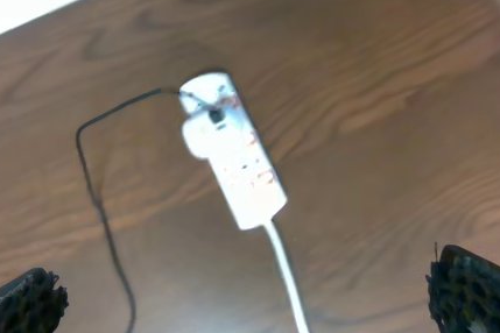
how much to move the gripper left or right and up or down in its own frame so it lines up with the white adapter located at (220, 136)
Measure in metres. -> Left 0.016 metres; down 0.102 metres
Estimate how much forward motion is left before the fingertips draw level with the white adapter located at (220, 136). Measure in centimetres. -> 34.9 centimetres
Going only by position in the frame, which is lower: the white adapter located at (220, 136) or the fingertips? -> The fingertips
